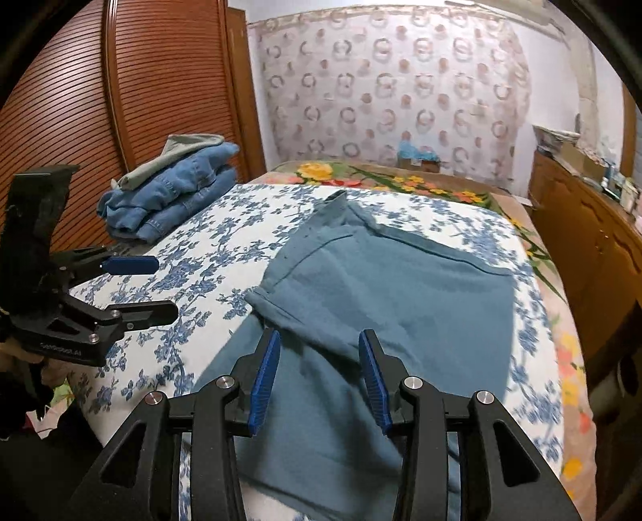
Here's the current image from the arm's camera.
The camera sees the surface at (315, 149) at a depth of 204.0 cm.
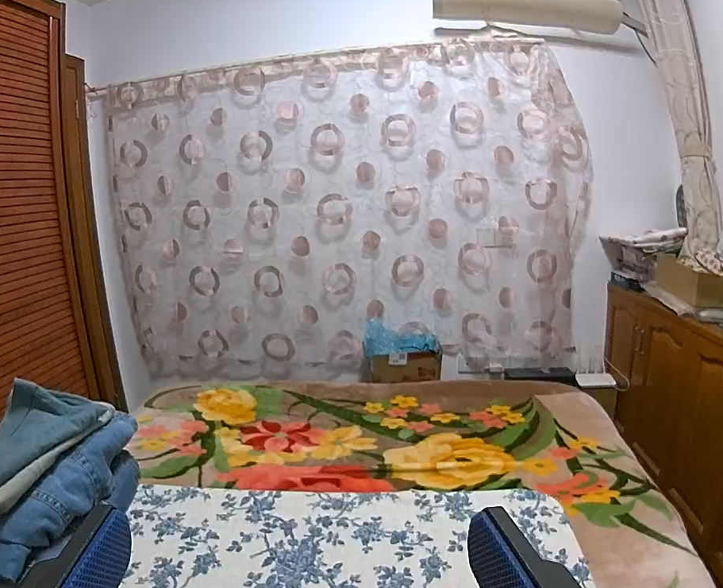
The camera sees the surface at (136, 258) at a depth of 228.1 cm.
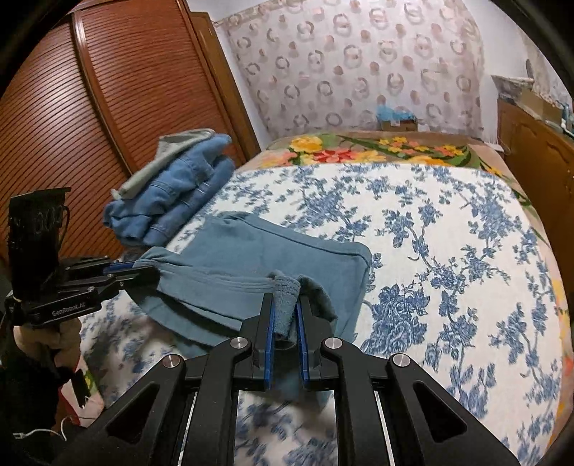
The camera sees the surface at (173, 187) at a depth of 36.2 cm.
